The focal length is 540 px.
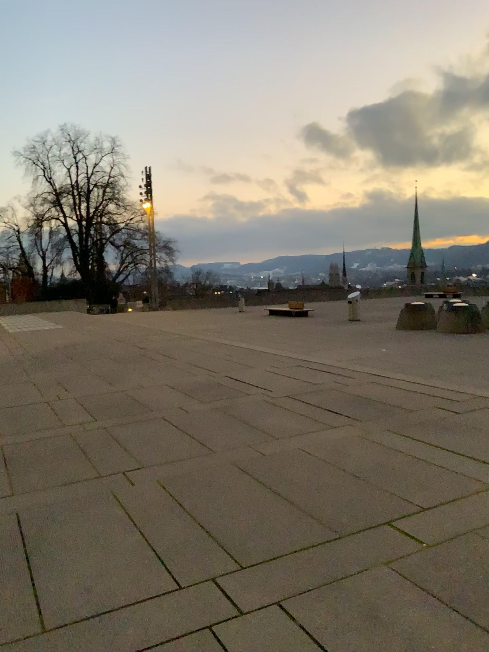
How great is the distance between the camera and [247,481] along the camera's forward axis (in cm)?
461

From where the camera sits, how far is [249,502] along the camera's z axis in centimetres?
420

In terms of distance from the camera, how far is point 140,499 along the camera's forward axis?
436 cm

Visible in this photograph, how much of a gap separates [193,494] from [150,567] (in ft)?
3.63

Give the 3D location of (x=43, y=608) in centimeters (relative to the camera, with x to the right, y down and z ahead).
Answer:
(-108, 156, 292)

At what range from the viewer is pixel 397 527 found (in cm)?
367

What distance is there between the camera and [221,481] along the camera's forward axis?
463 centimetres

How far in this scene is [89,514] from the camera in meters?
4.11

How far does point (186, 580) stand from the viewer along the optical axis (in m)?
3.15

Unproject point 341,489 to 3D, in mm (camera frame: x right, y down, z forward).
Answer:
(781, 1359, 4328)

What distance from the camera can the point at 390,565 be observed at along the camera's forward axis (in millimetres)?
3205

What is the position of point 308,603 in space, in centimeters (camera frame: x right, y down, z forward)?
(34, 151, 288)

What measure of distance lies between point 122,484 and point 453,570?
2749mm

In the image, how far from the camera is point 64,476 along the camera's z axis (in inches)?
193
